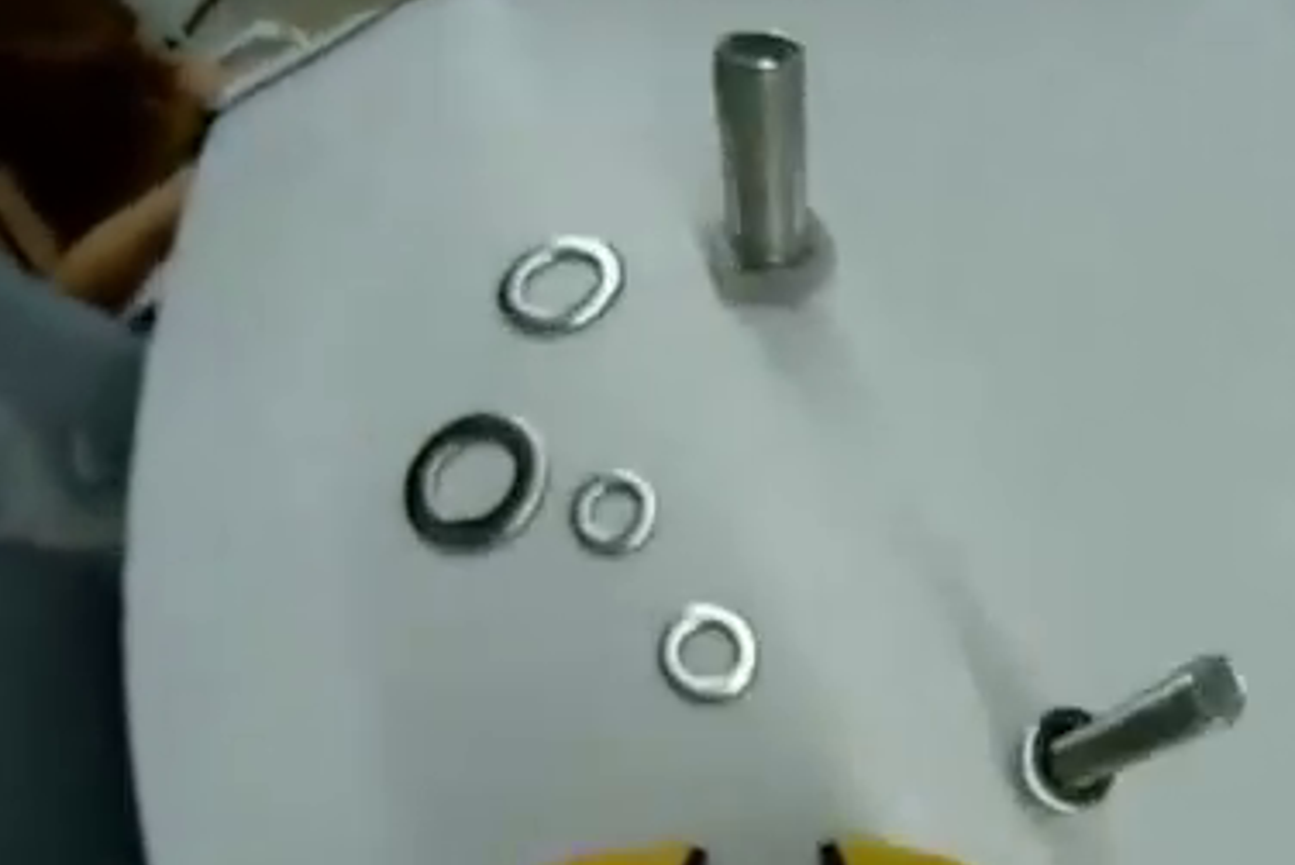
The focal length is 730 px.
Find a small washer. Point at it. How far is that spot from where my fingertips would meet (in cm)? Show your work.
Where the fingertips would meet: at (754, 856), depth ≈ 12.5 cm
Small washer: at (704, 684), depth ≈ 13.8 cm
Forward = object depth − fingertip depth = 13.8 − 12.5 = 1.3 cm
Right of the fingertips ≈ -0.9 cm
Down from the fingertips ≈ -3.1 cm
Distance = √(forward² + right² + down²) = √(1.3² + (-0.9)² + (-3.1)²) = 3.5 cm
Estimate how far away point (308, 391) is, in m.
0.181
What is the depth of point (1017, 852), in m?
0.119
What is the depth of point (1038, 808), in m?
0.123
